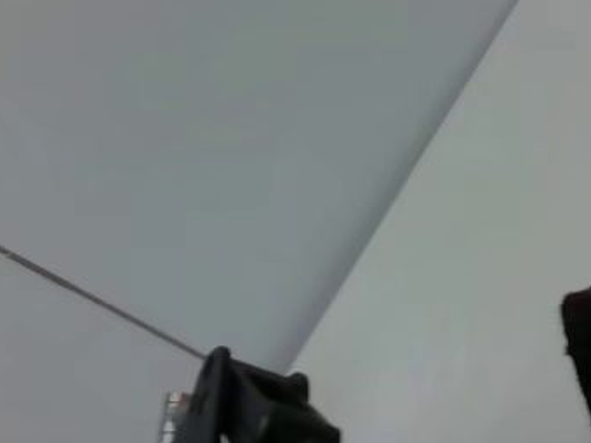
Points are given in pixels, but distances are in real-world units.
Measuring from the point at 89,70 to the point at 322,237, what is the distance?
208mm

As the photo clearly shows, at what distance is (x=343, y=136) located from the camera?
2.509 ft

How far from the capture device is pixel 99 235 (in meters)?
0.725

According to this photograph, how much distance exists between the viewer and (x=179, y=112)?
72.3cm

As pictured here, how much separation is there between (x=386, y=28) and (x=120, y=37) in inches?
7.59

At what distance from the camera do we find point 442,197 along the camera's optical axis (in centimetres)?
70.8

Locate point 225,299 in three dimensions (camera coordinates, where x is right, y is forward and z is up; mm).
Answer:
(-51, 764, -56)

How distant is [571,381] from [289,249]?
297 millimetres

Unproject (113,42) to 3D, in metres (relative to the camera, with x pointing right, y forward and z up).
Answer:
(-0.121, 0.698, 0.119)

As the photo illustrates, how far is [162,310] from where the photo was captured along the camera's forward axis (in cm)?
75.2

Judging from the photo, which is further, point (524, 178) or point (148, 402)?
point (148, 402)

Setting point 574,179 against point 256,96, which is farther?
point 256,96

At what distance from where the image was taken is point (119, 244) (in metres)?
0.731

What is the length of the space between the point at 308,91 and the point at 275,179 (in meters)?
0.068

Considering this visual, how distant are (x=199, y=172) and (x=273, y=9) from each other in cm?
12.6

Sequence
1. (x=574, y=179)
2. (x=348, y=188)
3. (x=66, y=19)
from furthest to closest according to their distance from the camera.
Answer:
(x=348, y=188) > (x=66, y=19) > (x=574, y=179)

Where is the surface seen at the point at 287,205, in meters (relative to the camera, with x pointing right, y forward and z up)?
(-0.006, 0.763, 0.011)

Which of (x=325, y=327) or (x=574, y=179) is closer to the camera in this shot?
(x=574, y=179)

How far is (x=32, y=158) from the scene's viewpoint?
2.292ft

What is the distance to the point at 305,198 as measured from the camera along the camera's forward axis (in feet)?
2.512

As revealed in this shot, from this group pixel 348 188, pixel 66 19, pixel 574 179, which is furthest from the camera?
pixel 348 188

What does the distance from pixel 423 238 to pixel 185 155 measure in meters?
0.174

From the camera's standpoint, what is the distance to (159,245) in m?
0.740
